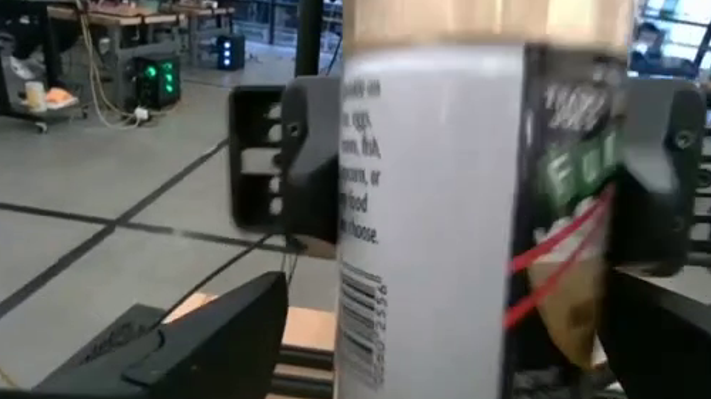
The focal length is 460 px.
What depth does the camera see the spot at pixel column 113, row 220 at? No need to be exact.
258 centimetres
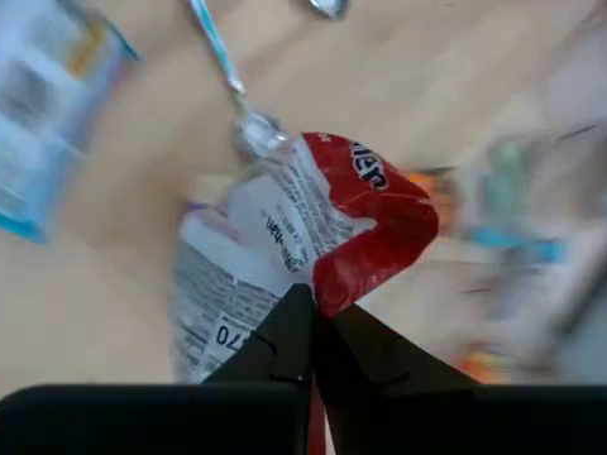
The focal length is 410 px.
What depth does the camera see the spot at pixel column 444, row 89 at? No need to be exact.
42 centimetres
